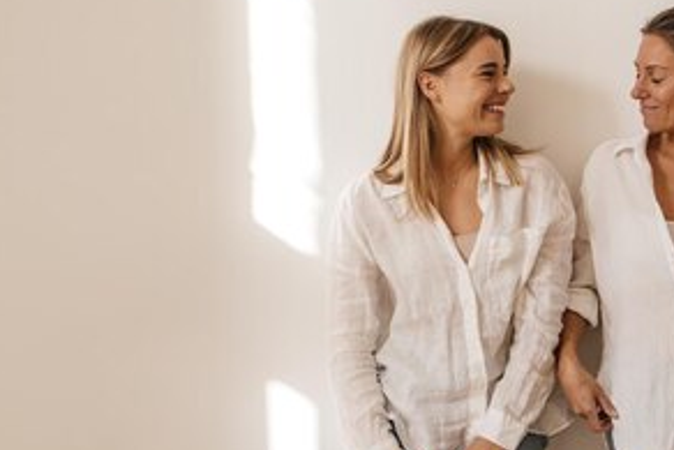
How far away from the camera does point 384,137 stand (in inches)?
97.7

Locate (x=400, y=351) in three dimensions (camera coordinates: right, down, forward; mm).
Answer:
(121, 242, 2303)

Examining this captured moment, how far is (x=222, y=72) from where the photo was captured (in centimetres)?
248

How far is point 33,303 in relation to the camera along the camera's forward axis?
2.45 meters

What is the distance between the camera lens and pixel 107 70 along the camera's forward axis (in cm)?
245

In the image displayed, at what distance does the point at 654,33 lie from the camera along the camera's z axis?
7.45 ft

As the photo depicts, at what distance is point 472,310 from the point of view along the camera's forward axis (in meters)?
2.25

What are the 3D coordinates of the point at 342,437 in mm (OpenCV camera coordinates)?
(11, 408, 2320)

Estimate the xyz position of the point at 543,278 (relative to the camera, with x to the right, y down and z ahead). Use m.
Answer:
(0.39, 0.10, 2.27)

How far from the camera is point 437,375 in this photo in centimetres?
227

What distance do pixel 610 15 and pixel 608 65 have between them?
0.10 m

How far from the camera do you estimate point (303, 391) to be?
2515 mm

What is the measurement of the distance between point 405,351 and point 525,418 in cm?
26

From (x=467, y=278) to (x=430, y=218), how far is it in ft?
0.44

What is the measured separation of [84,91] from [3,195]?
255mm

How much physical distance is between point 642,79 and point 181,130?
36.0 inches

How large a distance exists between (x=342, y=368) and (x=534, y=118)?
2.13 ft

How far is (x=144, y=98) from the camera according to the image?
246 cm
